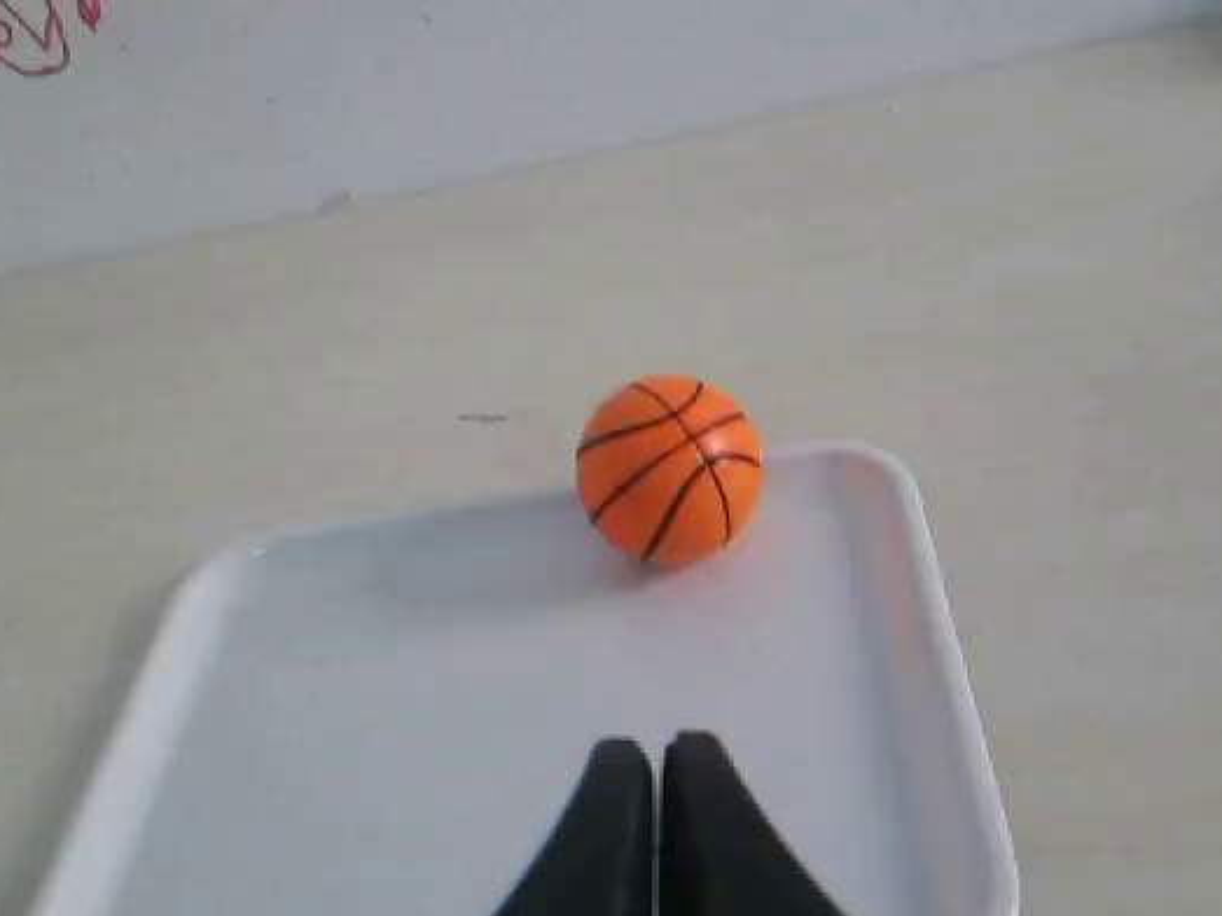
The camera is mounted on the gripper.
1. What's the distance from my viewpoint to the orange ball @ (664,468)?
35.6 centimeters
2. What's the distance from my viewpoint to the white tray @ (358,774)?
34.8 centimeters
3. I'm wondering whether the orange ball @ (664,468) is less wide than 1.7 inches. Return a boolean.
false
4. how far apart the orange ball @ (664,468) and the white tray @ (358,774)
13.1 centimeters
